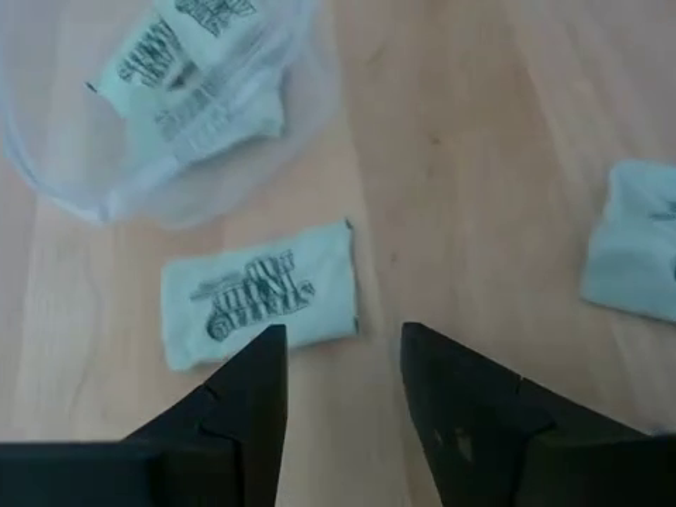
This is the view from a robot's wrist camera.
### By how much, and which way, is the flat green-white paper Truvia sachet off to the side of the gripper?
Should be 0.023 metres to the left.

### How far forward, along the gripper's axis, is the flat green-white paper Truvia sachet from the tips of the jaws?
About 0.021 metres, forward only.

